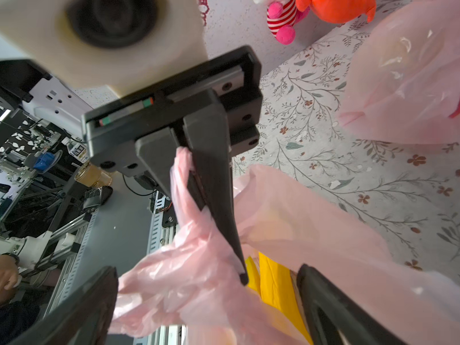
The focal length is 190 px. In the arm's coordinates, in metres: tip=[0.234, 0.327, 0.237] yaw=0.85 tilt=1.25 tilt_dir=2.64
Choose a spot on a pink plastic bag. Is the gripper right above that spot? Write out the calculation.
Pink plastic bag: pixel (415, 98)
Going straight down, the gripper lands at: (210, 278)
Offset right in the image ≈ 0.189 m
Offset up in the image ≈ 0.180 m
Image right, in the arm's axes = (cos(yaw), sin(yaw)) = (cos(0.85), sin(0.85)) = (0.660, 0.751)
Image up, in the arm's axes = (-sin(yaw), cos(yaw)) = (-0.751, 0.660)
Move = offset right · image right + offset up · image up = 0.189 · (0.660, 0.751) + 0.180 · (-0.751, 0.660) = (-0.010, 0.261) m
New position = tip + move = (0.234, 0.327) + (-0.010, 0.261) = (0.224, 0.588) m
Distance to move = √((-0.010)² + 0.261²) = 0.261 m
Lined up (within 0.02 m)? 0.261 ≥ 0.02, so no
